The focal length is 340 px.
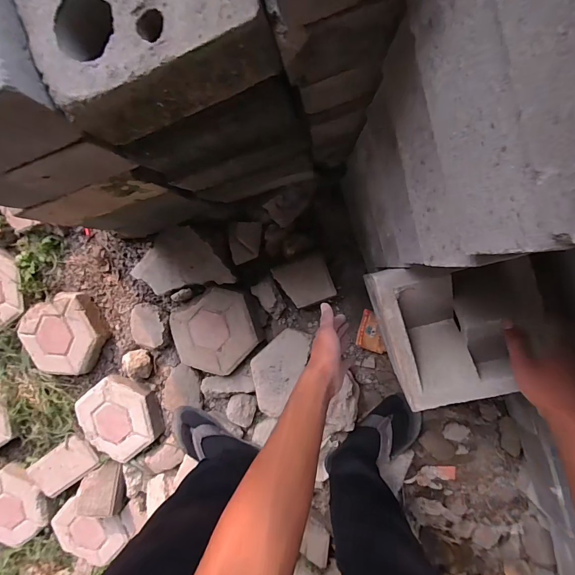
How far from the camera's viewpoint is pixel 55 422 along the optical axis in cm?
89.5

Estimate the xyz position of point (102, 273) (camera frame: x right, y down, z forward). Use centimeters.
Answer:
(-46.5, -3.4, 86.0)

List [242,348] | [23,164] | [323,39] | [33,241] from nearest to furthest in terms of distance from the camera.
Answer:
[323,39]
[23,164]
[242,348]
[33,241]

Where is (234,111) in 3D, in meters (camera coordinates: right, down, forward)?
(-0.058, -0.193, 0.375)

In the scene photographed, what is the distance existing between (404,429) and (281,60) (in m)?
0.752

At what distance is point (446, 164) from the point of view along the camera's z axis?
239 mm

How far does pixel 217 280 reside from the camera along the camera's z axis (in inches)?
30.34

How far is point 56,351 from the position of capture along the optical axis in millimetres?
837

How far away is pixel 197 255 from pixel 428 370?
52.7 centimetres

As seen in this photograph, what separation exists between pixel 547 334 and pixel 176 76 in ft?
1.697

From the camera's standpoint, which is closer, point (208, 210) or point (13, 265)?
point (208, 210)

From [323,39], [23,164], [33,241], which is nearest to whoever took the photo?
[323,39]

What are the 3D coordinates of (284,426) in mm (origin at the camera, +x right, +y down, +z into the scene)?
(-4, 155, 383)

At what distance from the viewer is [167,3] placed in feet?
0.888

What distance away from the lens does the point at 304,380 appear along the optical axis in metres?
0.447

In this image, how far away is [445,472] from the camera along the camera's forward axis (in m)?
0.835

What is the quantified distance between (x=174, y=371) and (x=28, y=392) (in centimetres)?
41.3

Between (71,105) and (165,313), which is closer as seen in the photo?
(71,105)

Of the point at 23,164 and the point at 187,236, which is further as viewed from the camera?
the point at 187,236

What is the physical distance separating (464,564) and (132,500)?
33.73 inches

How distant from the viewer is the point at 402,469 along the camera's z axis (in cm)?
80.1

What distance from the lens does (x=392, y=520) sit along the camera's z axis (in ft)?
1.813

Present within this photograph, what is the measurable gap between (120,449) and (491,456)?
2.919ft
